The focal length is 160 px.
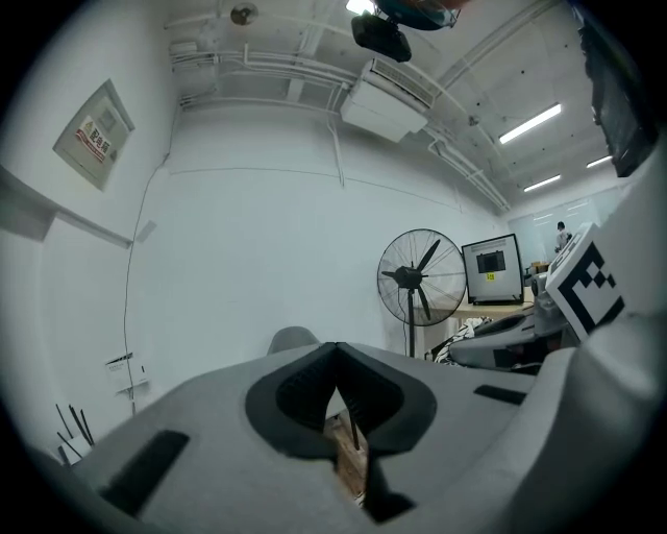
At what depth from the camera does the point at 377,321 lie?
1446mm

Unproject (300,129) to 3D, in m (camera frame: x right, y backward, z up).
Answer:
(-0.396, -1.512, 1.616)

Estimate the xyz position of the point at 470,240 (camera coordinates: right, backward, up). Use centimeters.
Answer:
(273.8, -255.7, 50.1)

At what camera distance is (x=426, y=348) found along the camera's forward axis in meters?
1.618

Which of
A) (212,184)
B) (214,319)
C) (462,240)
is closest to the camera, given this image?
(214,319)

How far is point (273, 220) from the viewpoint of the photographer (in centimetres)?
124.4

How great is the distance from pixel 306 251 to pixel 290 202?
474 mm

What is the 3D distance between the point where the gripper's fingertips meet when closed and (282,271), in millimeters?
1173

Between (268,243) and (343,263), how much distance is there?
2.187 feet

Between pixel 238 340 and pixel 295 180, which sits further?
pixel 295 180

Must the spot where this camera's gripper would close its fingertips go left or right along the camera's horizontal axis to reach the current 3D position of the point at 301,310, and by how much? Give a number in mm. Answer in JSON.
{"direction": "left", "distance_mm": 265}

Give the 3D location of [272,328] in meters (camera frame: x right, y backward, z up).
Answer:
(-0.466, -1.103, -0.476)

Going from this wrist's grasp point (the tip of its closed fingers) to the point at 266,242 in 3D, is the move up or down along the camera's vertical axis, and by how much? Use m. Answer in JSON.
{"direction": "up", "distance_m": 0.236}

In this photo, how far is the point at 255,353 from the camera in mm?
1022

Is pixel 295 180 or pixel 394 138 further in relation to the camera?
pixel 394 138

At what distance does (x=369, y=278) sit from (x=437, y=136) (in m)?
2.338

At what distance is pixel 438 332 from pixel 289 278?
196.8cm

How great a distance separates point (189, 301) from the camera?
0.902 meters

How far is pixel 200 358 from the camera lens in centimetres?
85.3

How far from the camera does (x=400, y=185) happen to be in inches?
76.76

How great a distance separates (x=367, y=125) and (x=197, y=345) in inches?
112.56

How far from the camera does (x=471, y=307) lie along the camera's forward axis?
103.0cm

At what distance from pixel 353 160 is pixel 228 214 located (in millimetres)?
1527

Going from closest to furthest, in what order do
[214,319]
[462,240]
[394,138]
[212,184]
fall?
[214,319], [212,184], [394,138], [462,240]

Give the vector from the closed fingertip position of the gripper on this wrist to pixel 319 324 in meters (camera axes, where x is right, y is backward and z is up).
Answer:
(-0.127, -1.131, -0.436)

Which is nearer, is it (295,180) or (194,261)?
(194,261)

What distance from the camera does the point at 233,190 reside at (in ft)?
3.777
